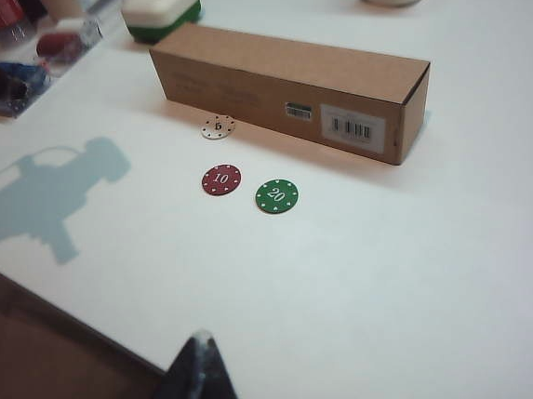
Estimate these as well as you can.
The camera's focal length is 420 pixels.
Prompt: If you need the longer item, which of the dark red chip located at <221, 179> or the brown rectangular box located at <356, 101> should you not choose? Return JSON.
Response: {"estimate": "the dark red chip"}

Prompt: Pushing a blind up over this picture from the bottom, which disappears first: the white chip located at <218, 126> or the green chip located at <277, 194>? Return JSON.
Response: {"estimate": "the green chip"}

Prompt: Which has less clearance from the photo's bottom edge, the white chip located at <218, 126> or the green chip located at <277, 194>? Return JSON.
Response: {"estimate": "the green chip"}

